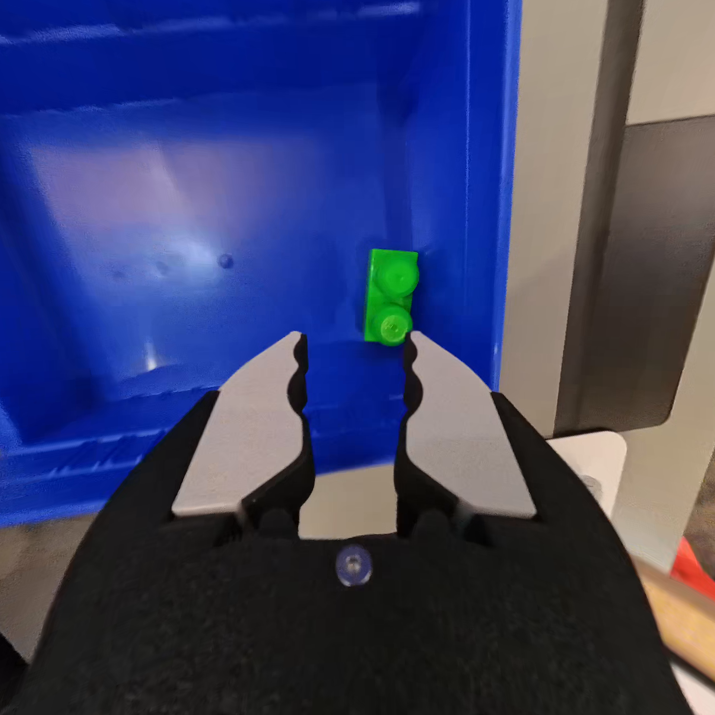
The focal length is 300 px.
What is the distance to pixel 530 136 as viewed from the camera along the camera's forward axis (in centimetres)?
20.3

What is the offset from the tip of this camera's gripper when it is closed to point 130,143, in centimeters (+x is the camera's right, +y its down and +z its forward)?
(-13.7, -12.0, 3.8)

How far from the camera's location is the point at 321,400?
0.672ft

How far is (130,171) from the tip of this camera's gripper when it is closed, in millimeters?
181

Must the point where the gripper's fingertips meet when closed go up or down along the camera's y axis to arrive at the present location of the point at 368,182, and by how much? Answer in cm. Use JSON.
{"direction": "up", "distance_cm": 10.8}

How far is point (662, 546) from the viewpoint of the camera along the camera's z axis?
0.36m

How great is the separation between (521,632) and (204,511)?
2.27 inches

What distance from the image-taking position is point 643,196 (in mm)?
222

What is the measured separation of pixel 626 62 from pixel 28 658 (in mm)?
748

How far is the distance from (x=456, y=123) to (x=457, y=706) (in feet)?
0.61

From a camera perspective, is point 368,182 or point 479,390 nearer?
point 479,390

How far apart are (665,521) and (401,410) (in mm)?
394

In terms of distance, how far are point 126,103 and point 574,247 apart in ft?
1.02

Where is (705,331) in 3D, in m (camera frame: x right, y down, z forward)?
(0.307, -0.023, 0.265)

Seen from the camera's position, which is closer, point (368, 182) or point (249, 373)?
point (249, 373)

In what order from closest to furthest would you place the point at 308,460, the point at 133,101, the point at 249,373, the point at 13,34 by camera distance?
the point at 308,460, the point at 249,373, the point at 13,34, the point at 133,101

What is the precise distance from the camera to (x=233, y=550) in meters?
0.05

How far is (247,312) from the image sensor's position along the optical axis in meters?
0.22

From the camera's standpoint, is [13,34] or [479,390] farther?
[13,34]

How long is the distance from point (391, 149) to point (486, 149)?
9.5cm

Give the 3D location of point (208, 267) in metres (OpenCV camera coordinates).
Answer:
(-0.104, -0.063, 0.209)

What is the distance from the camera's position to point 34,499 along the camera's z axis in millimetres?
154

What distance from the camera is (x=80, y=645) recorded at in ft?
0.14

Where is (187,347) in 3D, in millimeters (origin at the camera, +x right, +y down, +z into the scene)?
(-128, -7, 226)

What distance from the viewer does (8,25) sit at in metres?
0.12

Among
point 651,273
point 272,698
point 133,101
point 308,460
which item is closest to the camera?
point 272,698

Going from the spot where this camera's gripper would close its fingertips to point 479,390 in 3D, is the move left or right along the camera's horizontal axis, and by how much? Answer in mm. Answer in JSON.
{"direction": "right", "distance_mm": 38}
